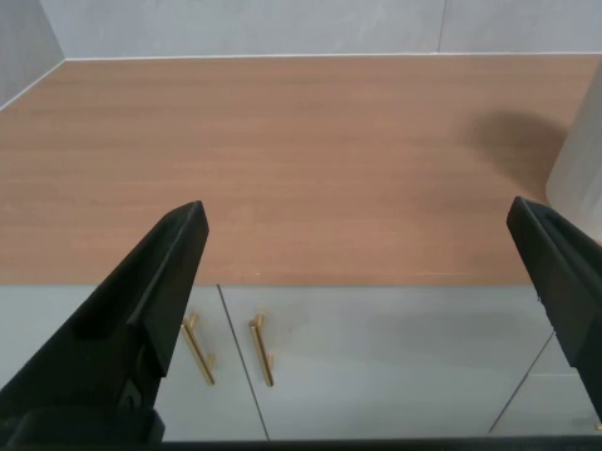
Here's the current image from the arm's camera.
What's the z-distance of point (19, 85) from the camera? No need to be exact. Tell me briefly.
The camera sees point (19, 85) at a depth of 76 centimetres.

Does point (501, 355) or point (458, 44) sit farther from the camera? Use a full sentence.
Of point (501, 355) and point (458, 44), the more remote from the camera is point (458, 44).

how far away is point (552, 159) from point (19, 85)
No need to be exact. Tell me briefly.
distance from point (19, 85) to point (552, 159) is roughly 89 centimetres

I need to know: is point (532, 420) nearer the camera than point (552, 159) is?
No.

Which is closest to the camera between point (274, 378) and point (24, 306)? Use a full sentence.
When point (274, 378) and point (24, 306) are compared by distance to the camera, the closer is point (24, 306).

